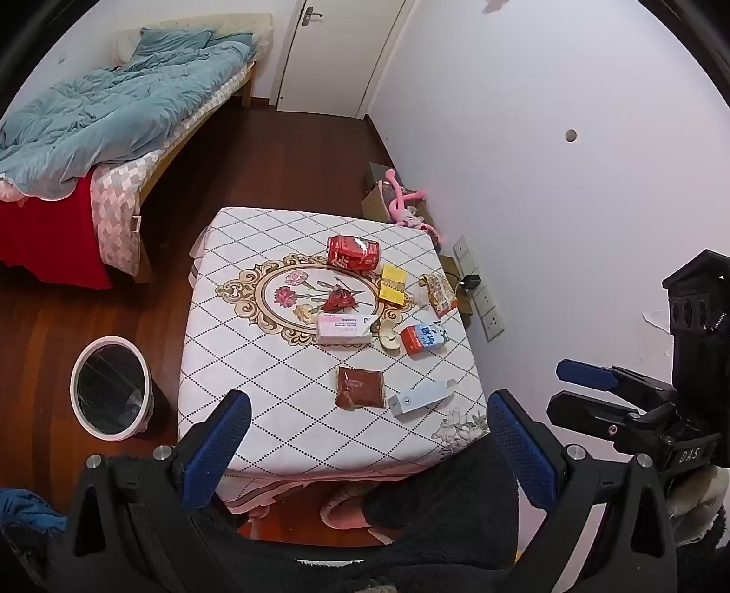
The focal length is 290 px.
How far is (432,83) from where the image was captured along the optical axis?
4.358 feet

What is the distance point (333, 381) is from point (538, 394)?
2.167 feet

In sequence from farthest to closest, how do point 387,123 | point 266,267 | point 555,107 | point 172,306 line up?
point 387,123 → point 172,306 → point 555,107 → point 266,267

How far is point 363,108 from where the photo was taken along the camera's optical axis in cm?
231.9

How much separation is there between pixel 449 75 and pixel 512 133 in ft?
2.29

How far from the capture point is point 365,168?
181.1 cm

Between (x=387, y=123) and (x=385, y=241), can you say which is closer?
(x=385, y=241)

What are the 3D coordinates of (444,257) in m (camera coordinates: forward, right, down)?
(1.142, 0.330, -0.162)

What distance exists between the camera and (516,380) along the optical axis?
2.662ft

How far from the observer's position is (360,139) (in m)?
2.10

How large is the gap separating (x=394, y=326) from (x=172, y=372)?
71.5cm

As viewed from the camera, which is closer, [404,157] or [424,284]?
[424,284]

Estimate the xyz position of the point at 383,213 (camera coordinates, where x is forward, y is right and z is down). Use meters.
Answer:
(1.236, 0.082, -0.371)

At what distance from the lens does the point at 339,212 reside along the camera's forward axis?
4.681ft

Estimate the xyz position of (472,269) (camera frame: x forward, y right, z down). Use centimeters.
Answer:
(105.2, 41.7, -10.8)

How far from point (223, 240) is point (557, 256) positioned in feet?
2.90

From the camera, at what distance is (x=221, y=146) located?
150.6cm

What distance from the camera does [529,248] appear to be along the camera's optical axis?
0.80m

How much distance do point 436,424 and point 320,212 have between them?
118.3 cm

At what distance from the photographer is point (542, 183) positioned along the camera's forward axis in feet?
2.42

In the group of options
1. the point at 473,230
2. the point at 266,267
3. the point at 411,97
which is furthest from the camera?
the point at 411,97

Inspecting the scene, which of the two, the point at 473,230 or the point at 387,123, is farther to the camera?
the point at 387,123

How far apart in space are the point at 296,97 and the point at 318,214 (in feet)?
6.95
